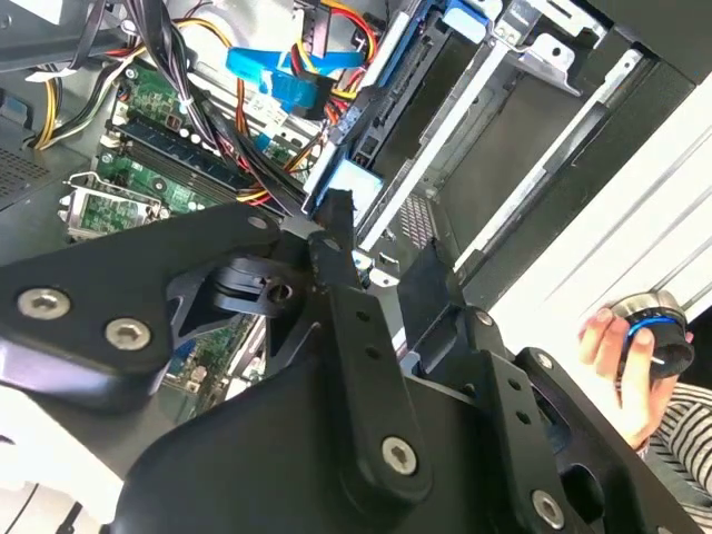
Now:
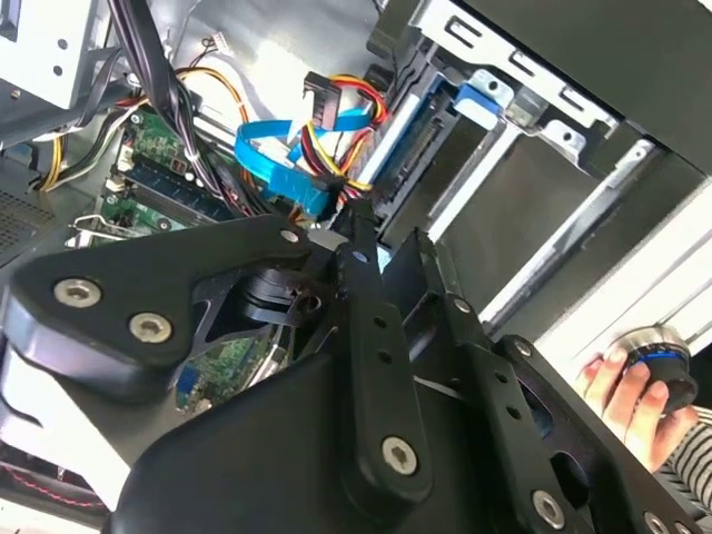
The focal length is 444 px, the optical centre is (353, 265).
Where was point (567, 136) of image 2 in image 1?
[557, 51]
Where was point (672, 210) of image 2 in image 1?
[661, 123]
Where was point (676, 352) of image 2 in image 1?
[673, 316]
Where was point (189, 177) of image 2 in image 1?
[184, 133]
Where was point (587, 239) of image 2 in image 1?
[577, 157]
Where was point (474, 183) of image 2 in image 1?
[464, 104]
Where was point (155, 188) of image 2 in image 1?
[150, 142]
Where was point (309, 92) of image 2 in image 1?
[299, 12]
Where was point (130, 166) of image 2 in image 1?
[125, 120]
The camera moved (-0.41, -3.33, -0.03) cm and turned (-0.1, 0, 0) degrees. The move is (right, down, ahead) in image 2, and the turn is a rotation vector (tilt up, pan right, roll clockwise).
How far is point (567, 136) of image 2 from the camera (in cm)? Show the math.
Same point in image 1: (557, 51)
Lens distortion: small
Corrected for the turn = (557, 51) rotated by (0.1, 0, 0) degrees = (557, 50)
Parallax in y = 50 − 136 = -86 px
Pixels from centre = 50 − 265 = -215 px
Depth = (focal length × move down − pixels from centre × move ahead) / parallax = (444 × (-3.33) − (-215) × (-0.03)) / (-86) = (-1478.52 − 6.45) / (-86) = -1484.97 / (-86) = 17.3 cm
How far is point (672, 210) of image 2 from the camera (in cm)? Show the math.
Same point in image 1: (661, 123)
Lens distortion: small
Corrected for the turn = (661, 123) rotated by (0.1, 0, 0) degrees = (661, 122)
Parallax in y = 122 − 210 = -88 px
Pixels from centre = 122 − 265 = -143 px
Depth = (focal length × move down − pixels from centre × move ahead) / parallax = (444 × (-3.33) − (-143) × (-0.03)) / (-88) = (-1478.52 − 4.29) / (-88) = -1482.81 / (-88) = 16.9 cm
